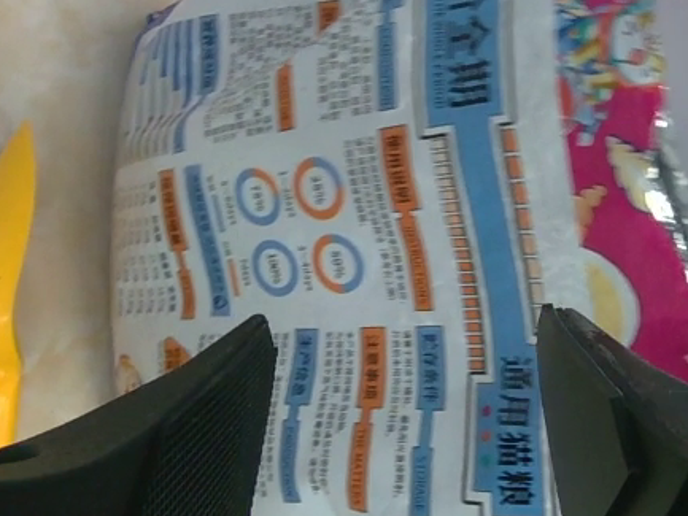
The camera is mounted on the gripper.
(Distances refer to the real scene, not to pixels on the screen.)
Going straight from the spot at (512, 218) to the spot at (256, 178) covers 109 mm.
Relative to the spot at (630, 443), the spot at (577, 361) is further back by 28 mm.
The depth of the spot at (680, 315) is 200 mm.
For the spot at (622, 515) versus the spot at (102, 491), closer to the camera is the spot at (102, 491).
